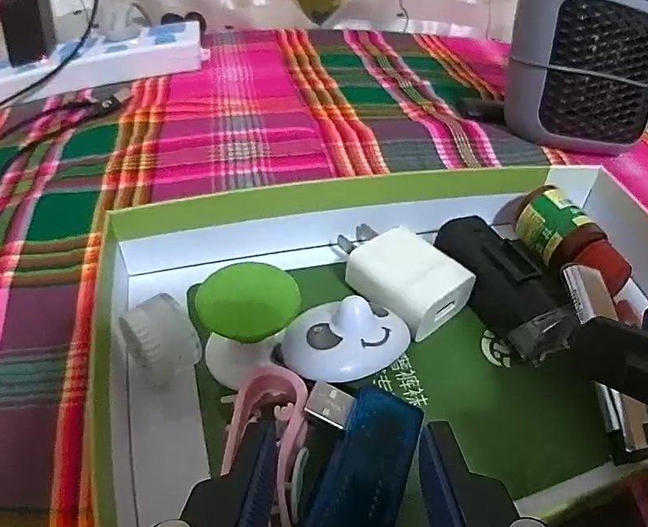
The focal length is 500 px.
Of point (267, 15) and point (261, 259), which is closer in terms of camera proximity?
point (261, 259)

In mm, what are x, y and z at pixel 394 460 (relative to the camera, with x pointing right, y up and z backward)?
(19, -54, -129)

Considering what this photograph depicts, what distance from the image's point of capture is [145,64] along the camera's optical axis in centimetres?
36.2

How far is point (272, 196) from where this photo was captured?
0.195 meters

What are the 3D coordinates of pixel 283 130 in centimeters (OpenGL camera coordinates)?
(-2.5, 8.1, -29.8)

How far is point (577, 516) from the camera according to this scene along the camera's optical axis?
13.1cm

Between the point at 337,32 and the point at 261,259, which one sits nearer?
the point at 261,259

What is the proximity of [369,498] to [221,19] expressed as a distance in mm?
469

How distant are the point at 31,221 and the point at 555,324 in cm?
24.7

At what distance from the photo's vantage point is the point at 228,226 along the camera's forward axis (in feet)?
0.649

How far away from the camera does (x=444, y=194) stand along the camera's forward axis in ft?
0.707

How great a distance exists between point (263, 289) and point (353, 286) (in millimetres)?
48

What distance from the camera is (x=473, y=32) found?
1.663ft

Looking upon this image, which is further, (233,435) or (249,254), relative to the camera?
(249,254)

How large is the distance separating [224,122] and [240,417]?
22.0 cm

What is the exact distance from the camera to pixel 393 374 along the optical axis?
170 millimetres

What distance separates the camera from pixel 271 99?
13.28 inches
